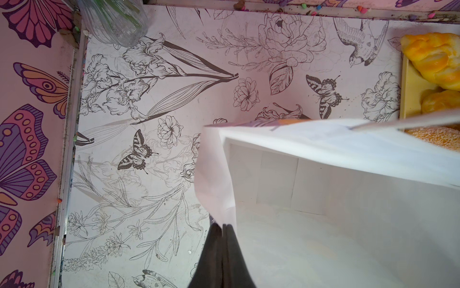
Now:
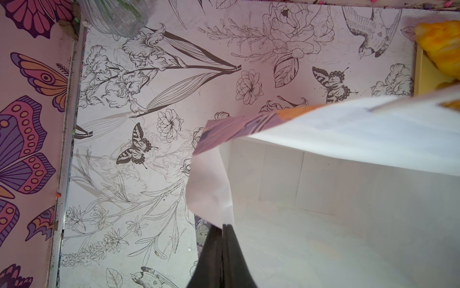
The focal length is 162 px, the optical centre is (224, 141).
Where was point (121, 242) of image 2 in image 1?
[123, 246]
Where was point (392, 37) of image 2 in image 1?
[380, 47]
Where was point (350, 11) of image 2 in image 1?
[340, 22]
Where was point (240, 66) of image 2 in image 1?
[237, 74]
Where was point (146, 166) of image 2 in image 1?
[147, 171]
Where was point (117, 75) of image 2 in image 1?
[117, 83]
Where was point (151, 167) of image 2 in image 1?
[152, 172]
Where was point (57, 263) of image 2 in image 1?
[59, 268]
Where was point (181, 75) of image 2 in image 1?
[180, 82]
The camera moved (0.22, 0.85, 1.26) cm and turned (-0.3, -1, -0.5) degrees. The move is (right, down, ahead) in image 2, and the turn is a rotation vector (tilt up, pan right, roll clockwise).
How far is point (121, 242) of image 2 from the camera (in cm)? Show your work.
Match in image 1: (123, 246)
Lens distortion: small, but non-square pixels can throw off triangulation
Depth by eye ≈ 33.0 cm
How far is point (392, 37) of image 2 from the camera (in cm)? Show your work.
Match in image 1: (380, 47)
Lens distortion: small, but non-square pixels can throw off triangulation
Depth by eye ≈ 31.1 cm
